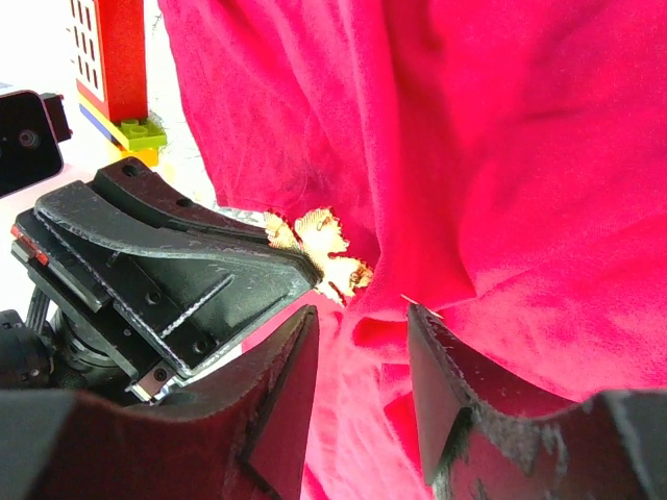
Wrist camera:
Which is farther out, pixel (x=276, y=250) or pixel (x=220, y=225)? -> pixel (x=220, y=225)
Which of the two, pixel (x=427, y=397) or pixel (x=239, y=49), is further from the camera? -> pixel (x=239, y=49)
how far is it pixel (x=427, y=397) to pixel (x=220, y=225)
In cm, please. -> 12.4
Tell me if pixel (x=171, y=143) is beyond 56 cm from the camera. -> Nope.
